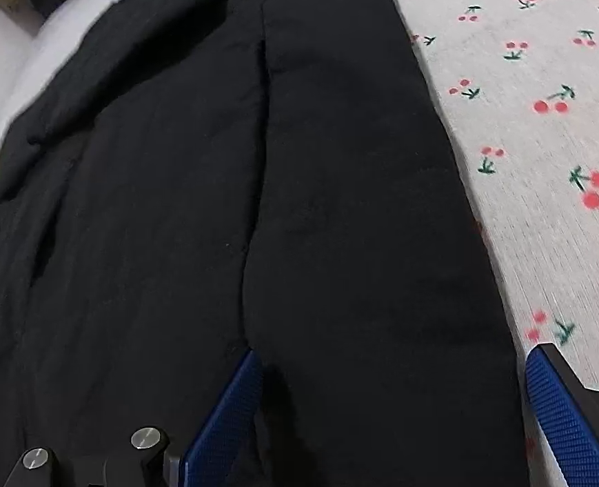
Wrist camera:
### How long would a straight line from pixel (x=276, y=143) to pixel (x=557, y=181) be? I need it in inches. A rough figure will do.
Roughly 4 in in a straight line.

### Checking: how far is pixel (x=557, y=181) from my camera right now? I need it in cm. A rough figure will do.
12 cm.

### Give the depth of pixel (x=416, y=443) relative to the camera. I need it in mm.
It's 102 mm away.

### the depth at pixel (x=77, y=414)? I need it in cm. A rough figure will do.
That's 18 cm.

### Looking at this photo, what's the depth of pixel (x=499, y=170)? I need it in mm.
Approximately 135 mm.

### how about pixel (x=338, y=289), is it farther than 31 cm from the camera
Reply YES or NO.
NO

